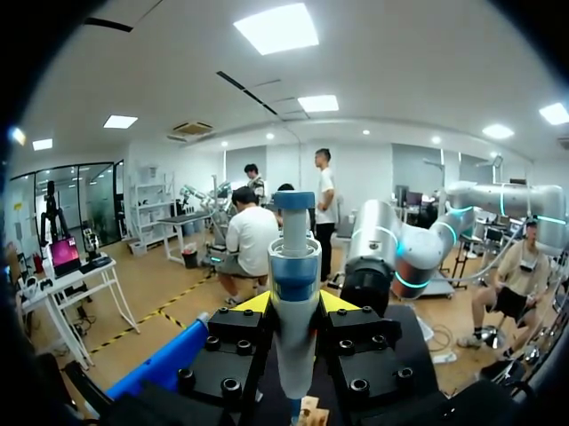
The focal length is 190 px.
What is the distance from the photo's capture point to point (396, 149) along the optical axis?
4.49 metres

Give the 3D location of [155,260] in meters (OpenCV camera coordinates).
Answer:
(-2.614, 0.737, 2.822)

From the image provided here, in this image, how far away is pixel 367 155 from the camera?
15.454 ft

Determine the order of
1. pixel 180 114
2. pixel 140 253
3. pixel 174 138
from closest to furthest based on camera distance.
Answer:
pixel 180 114 → pixel 140 253 → pixel 174 138

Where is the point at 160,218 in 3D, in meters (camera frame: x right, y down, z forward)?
(-3.259, -0.071, 3.808)

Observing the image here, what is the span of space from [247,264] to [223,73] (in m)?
2.13

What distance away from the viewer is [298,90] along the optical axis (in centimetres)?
220.6

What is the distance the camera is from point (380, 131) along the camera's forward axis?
142.83 inches

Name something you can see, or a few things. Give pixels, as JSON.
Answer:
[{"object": "pipette", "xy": [293, 257]}]

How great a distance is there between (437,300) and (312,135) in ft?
14.51

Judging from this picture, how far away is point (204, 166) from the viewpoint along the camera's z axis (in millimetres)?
5468

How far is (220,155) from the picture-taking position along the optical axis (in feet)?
20.24

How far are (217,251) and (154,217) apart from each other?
2403 millimetres

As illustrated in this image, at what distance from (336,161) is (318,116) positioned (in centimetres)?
186.0

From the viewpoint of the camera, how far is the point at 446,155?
4.00 meters

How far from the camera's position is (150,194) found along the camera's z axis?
3688mm

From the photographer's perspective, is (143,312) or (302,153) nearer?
(143,312)

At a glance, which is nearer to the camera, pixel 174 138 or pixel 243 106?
pixel 243 106
